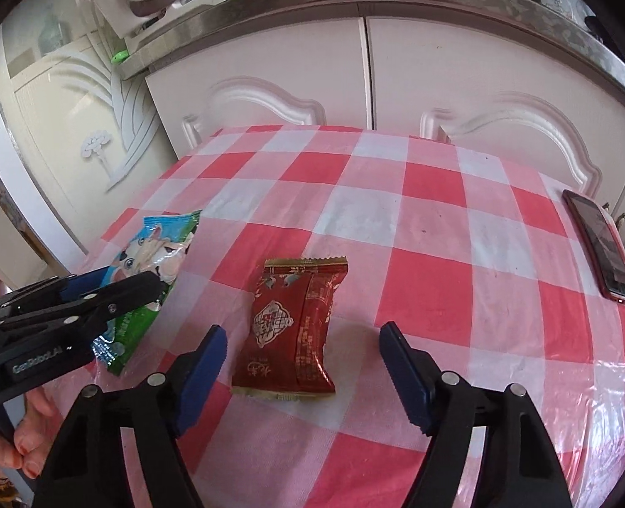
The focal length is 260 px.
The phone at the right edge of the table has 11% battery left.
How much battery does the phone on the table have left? 11%
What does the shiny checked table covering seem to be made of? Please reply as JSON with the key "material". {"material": "plastic"}
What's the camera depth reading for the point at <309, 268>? Approximately 140 mm
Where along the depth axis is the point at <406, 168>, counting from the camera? Approximately 218 mm
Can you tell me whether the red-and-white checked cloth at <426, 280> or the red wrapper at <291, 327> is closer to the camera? The red wrapper
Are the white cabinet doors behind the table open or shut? Shut
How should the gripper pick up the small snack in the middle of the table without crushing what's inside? Gently, by its sides
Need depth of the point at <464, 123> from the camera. Approximately 233 mm
